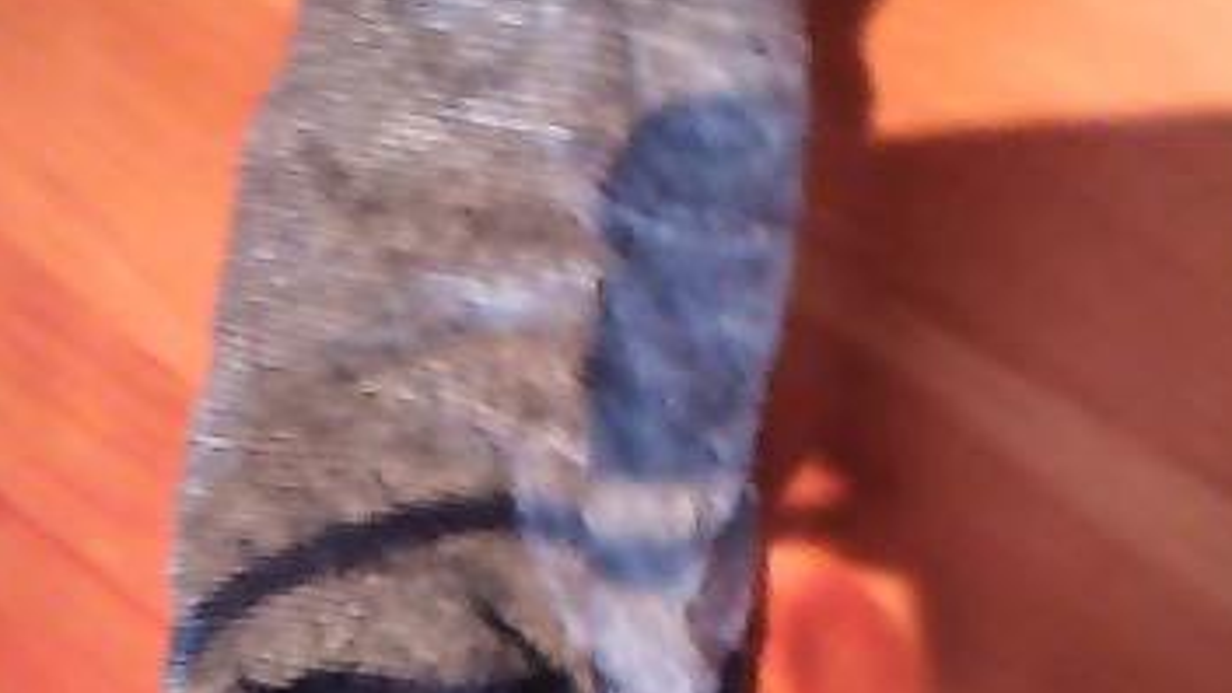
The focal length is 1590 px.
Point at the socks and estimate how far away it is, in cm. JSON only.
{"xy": [498, 449], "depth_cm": 11.6}
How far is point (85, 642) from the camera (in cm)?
18.5
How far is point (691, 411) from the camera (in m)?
0.12
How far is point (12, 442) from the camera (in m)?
0.19
